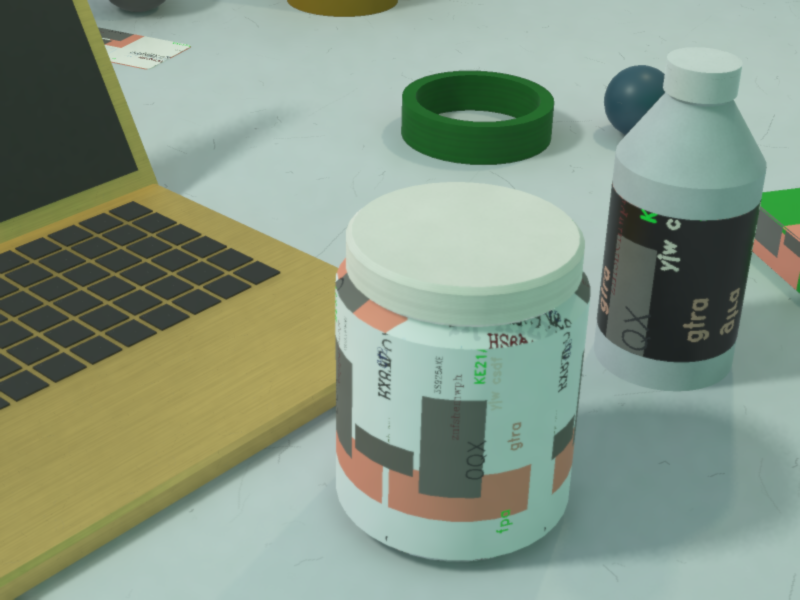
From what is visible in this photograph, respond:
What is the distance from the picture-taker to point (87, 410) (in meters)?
0.537

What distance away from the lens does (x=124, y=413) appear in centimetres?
53.6

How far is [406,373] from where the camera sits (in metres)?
0.439

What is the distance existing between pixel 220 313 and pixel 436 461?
0.186m

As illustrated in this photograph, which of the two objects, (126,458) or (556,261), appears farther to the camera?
(126,458)

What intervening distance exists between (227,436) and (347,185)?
0.261 meters

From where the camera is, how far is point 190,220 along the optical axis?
0.685 m

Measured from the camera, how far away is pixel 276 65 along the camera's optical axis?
917 mm

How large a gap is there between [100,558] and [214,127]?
1.299 ft

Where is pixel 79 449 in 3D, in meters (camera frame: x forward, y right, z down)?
(0.515, -0.124, 0.058)

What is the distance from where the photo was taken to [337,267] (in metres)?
0.645

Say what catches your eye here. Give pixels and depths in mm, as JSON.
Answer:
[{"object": "ball", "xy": [632, 95], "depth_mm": 795}, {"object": "card", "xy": [139, 49], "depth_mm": 936}]

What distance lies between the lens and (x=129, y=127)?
71.5 centimetres

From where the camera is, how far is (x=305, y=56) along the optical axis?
93.4 cm

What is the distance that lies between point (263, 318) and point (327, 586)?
6.55 inches

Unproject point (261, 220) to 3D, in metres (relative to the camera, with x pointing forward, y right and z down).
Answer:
(0.713, -0.074, -0.043)

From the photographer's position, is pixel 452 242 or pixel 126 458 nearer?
pixel 452 242

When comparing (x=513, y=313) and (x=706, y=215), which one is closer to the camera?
(x=513, y=313)
